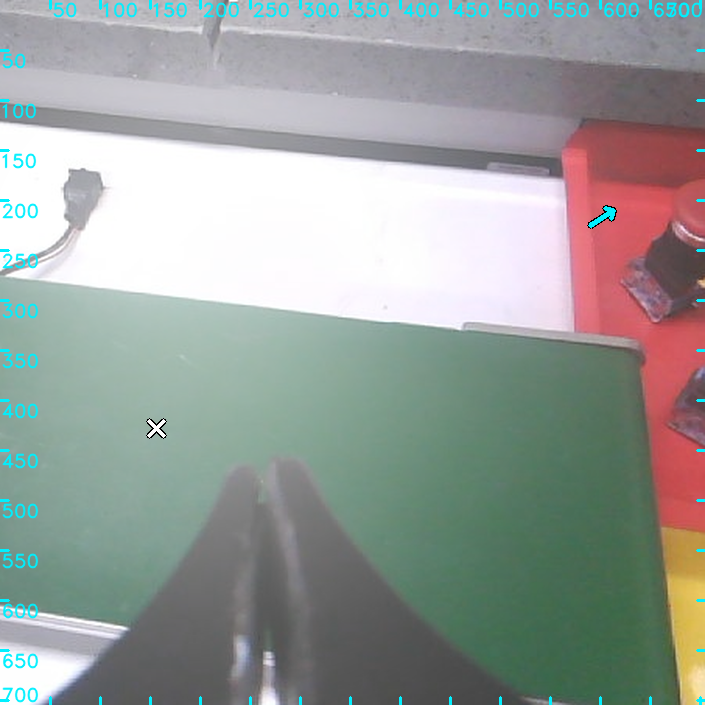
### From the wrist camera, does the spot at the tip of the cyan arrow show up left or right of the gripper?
Right.

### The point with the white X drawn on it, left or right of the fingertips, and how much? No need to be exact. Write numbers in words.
Left by five centimetres.

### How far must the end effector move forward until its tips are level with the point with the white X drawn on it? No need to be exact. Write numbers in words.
Nineteen centimetres.

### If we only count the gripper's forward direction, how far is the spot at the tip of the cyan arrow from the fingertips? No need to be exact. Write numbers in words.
Thirty-seven centimetres.

